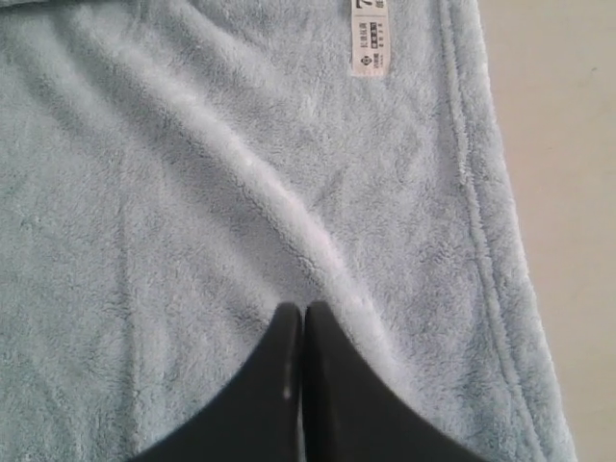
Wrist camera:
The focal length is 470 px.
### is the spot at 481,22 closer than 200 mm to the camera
no

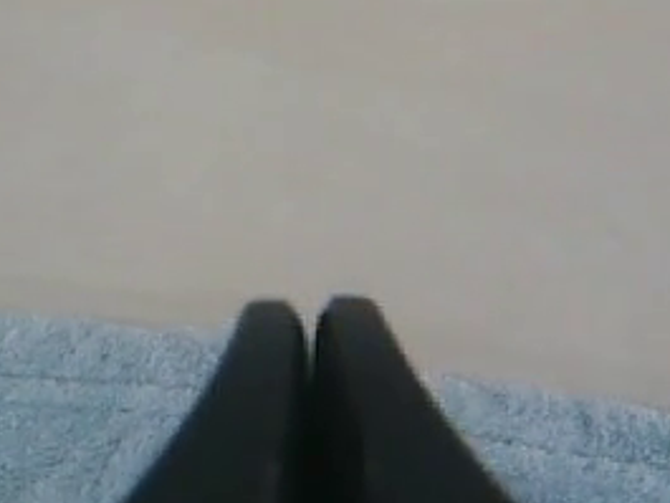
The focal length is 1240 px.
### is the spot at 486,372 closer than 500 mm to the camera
yes

